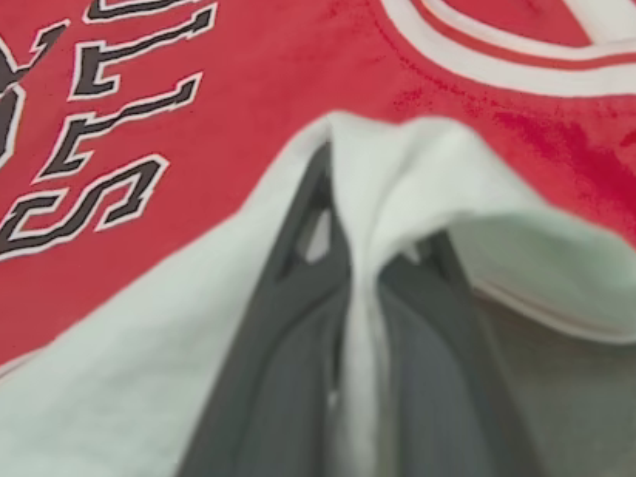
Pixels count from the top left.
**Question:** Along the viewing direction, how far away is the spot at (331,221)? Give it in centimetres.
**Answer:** 8.7

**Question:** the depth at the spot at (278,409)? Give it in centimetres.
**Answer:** 6.9

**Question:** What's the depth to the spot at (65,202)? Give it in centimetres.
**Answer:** 24.4

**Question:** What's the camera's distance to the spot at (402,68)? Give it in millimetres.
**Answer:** 208

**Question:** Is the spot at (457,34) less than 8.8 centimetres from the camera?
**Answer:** No

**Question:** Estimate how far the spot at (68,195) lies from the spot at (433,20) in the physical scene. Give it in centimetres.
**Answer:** 12.6

